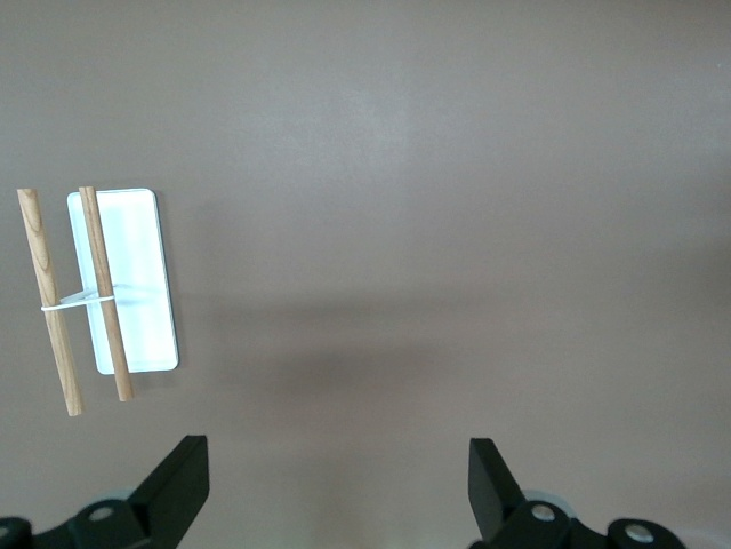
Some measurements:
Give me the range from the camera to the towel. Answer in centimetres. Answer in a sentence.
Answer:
I don't see any towel in this image.
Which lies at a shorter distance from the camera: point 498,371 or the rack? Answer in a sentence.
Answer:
Of the rack and point 498,371, the one nearer the lens is the rack.
